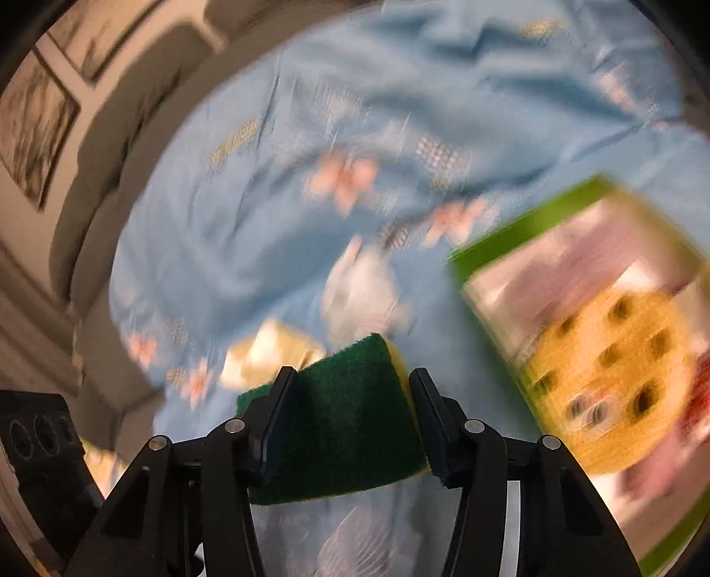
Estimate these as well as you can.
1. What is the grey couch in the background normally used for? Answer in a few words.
Sitting on
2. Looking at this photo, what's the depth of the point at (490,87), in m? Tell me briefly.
I'd estimate 0.283 m.
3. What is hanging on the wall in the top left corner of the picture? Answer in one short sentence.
They are framed pictures.
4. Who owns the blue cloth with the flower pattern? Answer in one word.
Unknown
